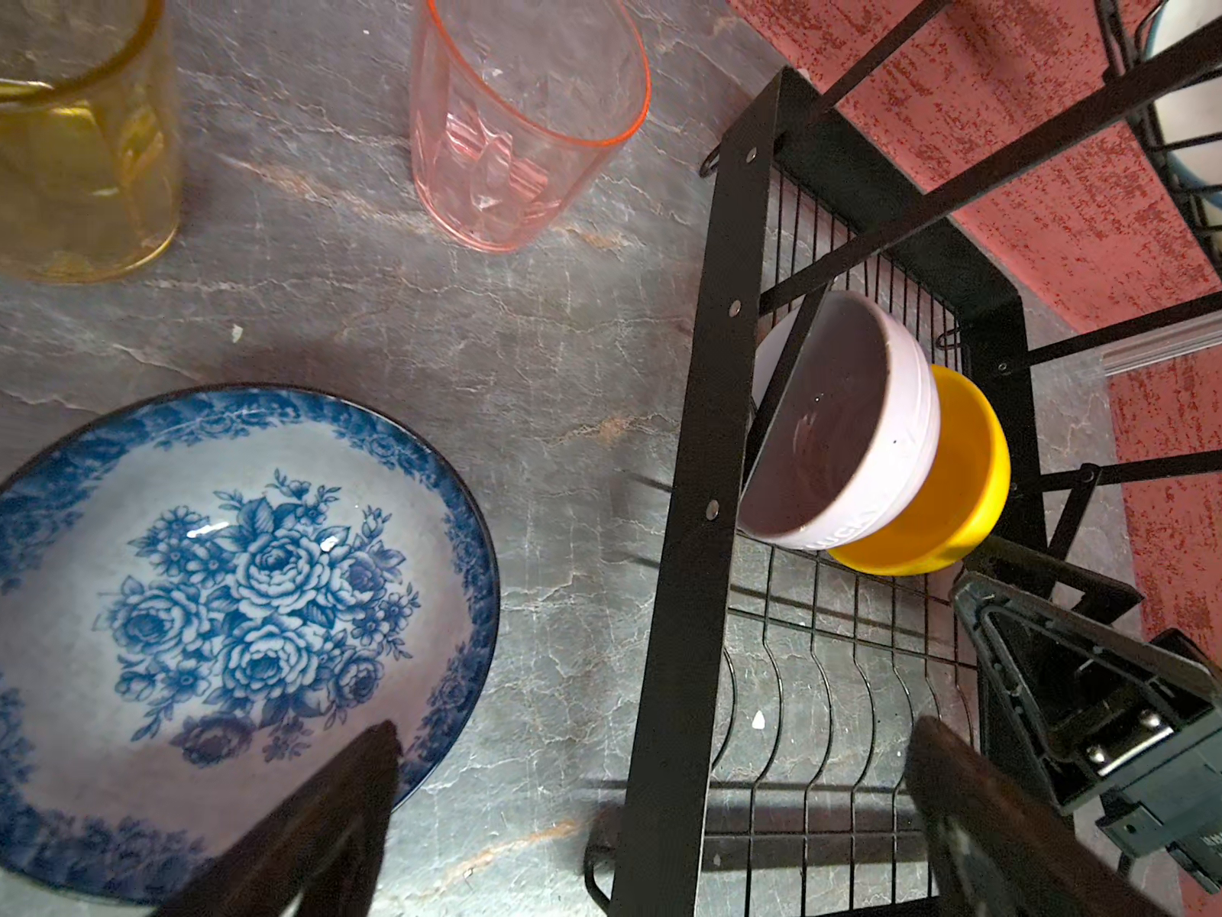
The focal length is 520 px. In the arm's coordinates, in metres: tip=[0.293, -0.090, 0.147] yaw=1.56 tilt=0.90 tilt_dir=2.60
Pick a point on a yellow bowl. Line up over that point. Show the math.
Yellow bowl: at (941, 526)
Going straight down, the gripper lands at: (461, 677)
Gap right in the picture ≈ 0.192 m
Gap up in the picture ≈ 0.059 m
Picture right, in the arm's axes = (cos(yaw), sin(yaw)) = (cos(1.56), sin(1.56)) = (0.011, 1.000)
Picture up, in the arm's axes = (-sin(yaw), cos(yaw)) = (-1.000, 0.011)
Move = gap right × picture right + gap up × picture up = 0.192 × (0.011, 1.000) + 0.059 × (-1.000, 0.011) = (-0.057, 0.193) m
Target = tip + move = (0.293, -0.090) + (-0.057, 0.193) = (0.236, 0.103) m
Distance to move = √((-0.057)² + 0.193²) = 0.201 m
Lined up already (within 0.02 m)? 0.201 ≥ 0.02, so no
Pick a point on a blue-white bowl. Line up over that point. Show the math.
Blue-white bowl: at (218, 590)
Going straight down, the gripper lands at: (461, 677)
Gap right in the picture ≈ -0.081 m
Gap up in the picture ≈ 0.029 m
Picture right, in the arm's axes = (cos(yaw), sin(yaw)) = (cos(1.56), sin(1.56)) = (0.011, 1.000)
Picture up, in the arm's axes = (-sin(yaw), cos(yaw)) = (-1.000, 0.011)
Move = gap right × picture right + gap up × picture up = -0.081 × (0.011, 1.000) + 0.029 × (-1.000, 0.011) = (-0.030, -0.081) m
Target = tip + move = (0.293, -0.090) + (-0.030, -0.081) = (0.263, -0.171) m
Distance to move = √((-0.030)² + (-0.081)²) = 0.086 m
Lined up already (within 0.02 m)? 0.086 ≥ 0.02, so no
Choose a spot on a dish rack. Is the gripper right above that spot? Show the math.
Dish rack: at (803, 657)
Going straight down, the gripper lands at: (461, 677)
Gap right in the picture ≈ 0.196 m
Gap up in the picture ≈ -0.002 m
Picture right, in the arm's axes = (cos(yaw), sin(yaw)) = (cos(1.56), sin(1.56)) = (0.011, 1.000)
Picture up, in the arm's axes = (-sin(yaw), cos(yaw)) = (-1.000, 0.011)
Move = gap right × picture right + gap up × picture up = 0.196 × (0.011, 1.000) + (-0.002) × (-1.000, 0.011) = (0.004, 0.196) m
Target = tip + move = (0.293, -0.090) + (0.004, 0.196) = (0.297, 0.106) m
Distance to move = √(0.004² + 0.196²) = 0.196 m
Lined up (within 0.02 m)? 0.196 ≥ 0.02, so no
